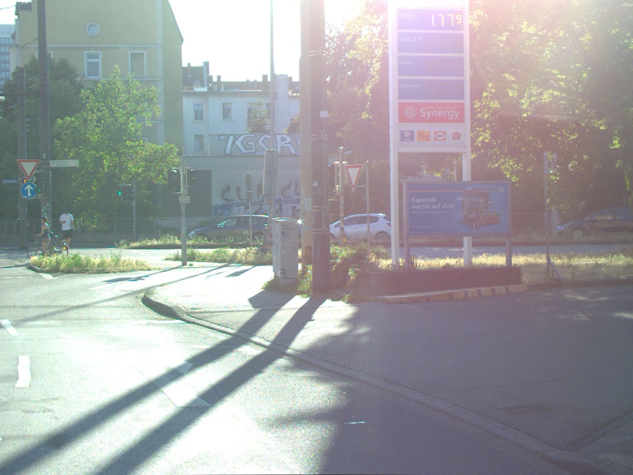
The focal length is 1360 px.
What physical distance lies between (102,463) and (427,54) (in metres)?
21.7

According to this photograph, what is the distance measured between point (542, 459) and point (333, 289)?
1512 cm

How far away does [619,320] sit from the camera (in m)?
17.7

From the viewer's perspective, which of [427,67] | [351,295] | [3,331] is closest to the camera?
[3,331]

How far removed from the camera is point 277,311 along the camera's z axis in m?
21.8

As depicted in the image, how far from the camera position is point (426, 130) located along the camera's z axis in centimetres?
2953

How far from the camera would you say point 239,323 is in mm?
20788

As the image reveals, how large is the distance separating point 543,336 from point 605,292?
6769mm

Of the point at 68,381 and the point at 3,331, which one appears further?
the point at 3,331

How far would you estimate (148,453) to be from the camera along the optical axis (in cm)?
902

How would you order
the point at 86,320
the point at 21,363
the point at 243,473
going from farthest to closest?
the point at 86,320, the point at 21,363, the point at 243,473

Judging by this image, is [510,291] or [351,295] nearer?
[510,291]

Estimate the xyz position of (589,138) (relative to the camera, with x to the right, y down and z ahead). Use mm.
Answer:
(6898, -2485, 34345)

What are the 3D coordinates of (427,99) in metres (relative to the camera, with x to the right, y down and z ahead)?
(2.40, -2.98, 29.50)

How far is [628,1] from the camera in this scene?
3903 cm

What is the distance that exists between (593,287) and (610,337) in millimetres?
8430

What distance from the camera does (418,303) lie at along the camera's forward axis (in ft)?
69.2

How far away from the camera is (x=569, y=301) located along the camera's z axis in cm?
2104

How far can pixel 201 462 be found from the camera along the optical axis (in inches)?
350

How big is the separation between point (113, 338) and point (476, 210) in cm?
722

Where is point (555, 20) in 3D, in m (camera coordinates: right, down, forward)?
(6.60, -5.95, 37.59)

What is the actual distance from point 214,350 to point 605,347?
16.2ft

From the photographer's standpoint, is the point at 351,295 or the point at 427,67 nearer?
the point at 351,295
